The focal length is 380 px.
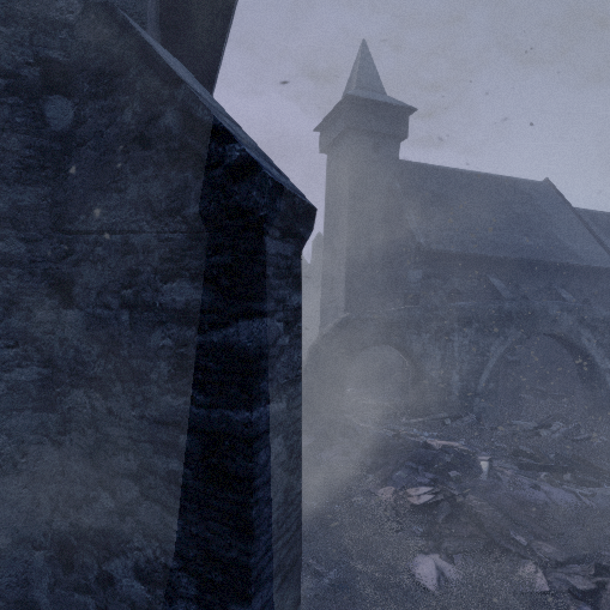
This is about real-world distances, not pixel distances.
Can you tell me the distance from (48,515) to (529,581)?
675cm

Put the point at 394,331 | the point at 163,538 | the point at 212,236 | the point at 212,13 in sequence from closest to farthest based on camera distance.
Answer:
the point at 212,236, the point at 163,538, the point at 212,13, the point at 394,331

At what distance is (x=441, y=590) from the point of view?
5.81m

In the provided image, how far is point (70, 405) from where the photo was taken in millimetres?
2264

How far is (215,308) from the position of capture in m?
1.91

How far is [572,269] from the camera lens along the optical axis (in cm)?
2226

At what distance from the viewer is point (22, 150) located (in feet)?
7.28

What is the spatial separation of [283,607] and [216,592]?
1.54 ft

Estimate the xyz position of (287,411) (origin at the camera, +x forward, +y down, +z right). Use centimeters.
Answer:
(221, 60, -11)

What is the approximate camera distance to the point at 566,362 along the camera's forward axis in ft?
68.9

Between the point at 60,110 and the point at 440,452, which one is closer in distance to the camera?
the point at 60,110

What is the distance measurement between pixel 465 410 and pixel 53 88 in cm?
1576

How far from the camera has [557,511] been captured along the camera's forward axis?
874cm

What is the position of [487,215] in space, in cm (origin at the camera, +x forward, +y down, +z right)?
(2243, -520, 1029)

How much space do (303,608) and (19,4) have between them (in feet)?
23.0

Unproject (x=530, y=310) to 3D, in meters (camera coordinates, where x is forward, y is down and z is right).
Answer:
(15.67, 0.17, 8.67)

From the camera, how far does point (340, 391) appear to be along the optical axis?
1378 cm

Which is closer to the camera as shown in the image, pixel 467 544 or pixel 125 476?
pixel 125 476

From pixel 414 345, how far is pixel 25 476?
13.4 meters

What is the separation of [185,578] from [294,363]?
3.96 feet

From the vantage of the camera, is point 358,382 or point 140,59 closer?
point 140,59

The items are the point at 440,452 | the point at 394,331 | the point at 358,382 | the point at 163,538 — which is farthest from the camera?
the point at 358,382

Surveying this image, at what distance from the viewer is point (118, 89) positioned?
2.13 m
